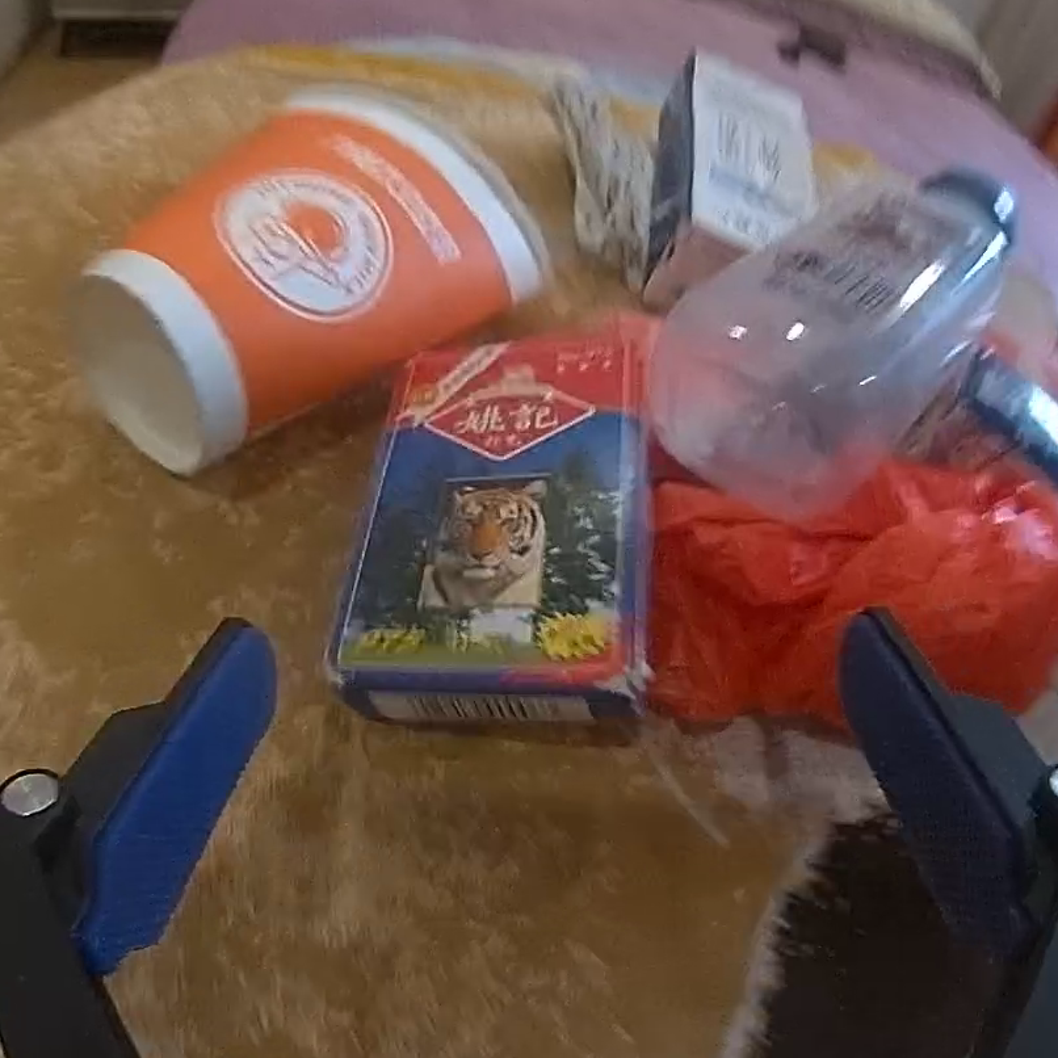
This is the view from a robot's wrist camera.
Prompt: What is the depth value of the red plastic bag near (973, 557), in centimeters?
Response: 16 centimeters

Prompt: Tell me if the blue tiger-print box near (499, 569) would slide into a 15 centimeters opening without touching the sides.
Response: yes

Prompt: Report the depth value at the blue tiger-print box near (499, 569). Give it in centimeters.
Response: 15 centimeters

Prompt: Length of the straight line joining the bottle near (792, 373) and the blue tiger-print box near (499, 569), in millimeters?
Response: 74 millimeters

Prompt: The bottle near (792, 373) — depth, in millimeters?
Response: 169 millimeters

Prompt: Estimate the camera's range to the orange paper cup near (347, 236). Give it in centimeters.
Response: 19 centimeters

